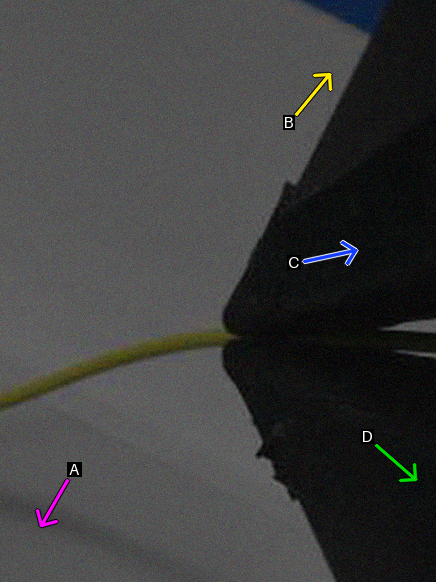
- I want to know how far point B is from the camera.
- approx. 9.3 inches
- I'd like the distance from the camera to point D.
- approx. 3.2 inches
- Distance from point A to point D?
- approx. 4.9 inches
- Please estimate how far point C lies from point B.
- approx. 5.5 inches
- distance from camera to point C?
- approx. 4.1 inches
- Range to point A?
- approx. 7.8 inches
